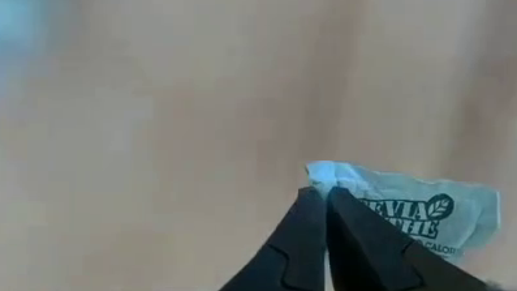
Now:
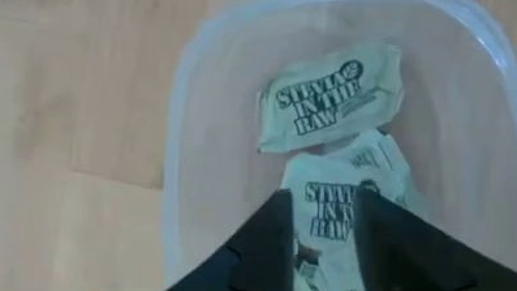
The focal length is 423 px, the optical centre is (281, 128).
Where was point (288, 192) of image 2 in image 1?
on the gripper
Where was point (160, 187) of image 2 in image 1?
out of view
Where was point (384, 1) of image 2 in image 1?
out of view
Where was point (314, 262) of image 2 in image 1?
out of view
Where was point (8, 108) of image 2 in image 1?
out of view
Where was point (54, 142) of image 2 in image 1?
out of view
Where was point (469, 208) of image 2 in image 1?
out of view
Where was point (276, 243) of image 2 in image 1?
on the gripper
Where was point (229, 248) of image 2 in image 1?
on the gripper
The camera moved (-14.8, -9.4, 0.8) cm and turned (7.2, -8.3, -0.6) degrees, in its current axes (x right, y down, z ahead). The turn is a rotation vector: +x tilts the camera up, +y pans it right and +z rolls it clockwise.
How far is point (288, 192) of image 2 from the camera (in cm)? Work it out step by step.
In image 1: it moves with the camera, so can't triangulate
Depth by eye ≈ 10.6 cm
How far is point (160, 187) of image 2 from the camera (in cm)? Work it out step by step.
In image 1: out of view, so can't triangulate
Depth by eye ≈ 16.7 cm
